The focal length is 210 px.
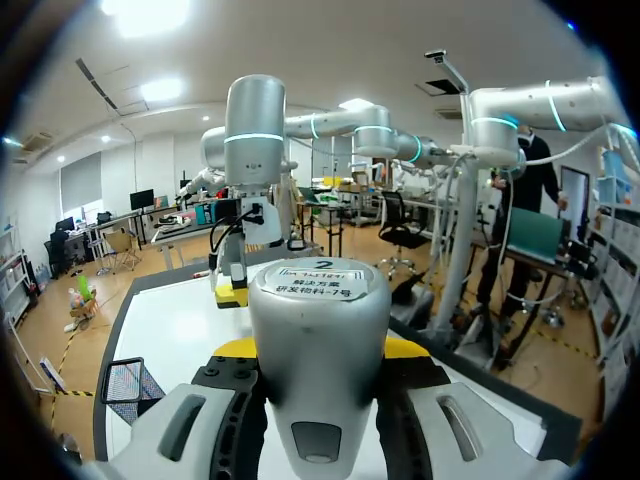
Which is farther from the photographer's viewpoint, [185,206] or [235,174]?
[185,206]

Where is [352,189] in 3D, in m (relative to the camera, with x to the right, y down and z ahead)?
(0.569, -1.218, 4.305)

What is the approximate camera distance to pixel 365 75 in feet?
7.47

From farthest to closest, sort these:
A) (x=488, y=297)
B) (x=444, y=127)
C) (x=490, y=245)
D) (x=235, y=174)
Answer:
(x=444, y=127) > (x=488, y=297) > (x=490, y=245) > (x=235, y=174)

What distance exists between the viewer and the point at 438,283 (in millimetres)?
2014

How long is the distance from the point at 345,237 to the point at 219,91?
3.37m

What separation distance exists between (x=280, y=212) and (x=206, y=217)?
40.64 inches

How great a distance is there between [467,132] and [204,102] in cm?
395.3

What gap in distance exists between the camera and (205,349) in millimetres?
332

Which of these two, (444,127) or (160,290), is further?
(444,127)

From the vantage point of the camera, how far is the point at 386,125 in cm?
58.1

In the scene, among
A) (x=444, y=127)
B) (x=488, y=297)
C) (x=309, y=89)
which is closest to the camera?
(x=488, y=297)

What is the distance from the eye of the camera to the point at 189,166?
3.95m

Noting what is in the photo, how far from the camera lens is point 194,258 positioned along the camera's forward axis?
89.87 inches

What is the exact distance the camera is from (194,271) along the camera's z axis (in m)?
0.66

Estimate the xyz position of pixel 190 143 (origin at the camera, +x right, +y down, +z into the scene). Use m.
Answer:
(-3.163, -2.445, 3.786)

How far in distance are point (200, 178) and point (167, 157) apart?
371.5 cm

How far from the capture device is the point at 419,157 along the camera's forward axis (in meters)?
0.75

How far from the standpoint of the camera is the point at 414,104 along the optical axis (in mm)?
3126

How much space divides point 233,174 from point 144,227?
202.17 inches

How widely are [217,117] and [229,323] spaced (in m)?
4.63

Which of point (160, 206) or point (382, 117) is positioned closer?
point (382, 117)

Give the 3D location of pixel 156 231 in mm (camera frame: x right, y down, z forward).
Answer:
(-3900, -372, 3740)
